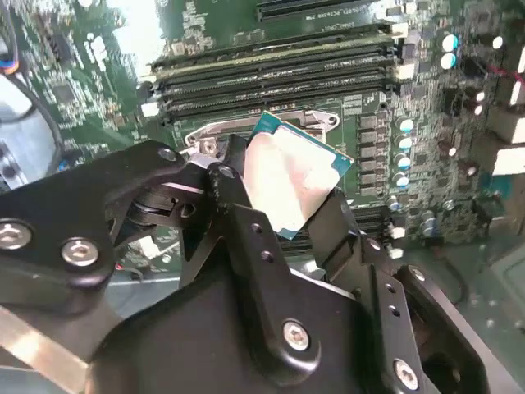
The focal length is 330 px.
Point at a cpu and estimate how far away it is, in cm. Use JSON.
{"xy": [291, 181], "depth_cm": 14.4}
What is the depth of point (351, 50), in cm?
18.6
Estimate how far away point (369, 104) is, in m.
0.204
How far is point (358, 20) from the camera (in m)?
0.179
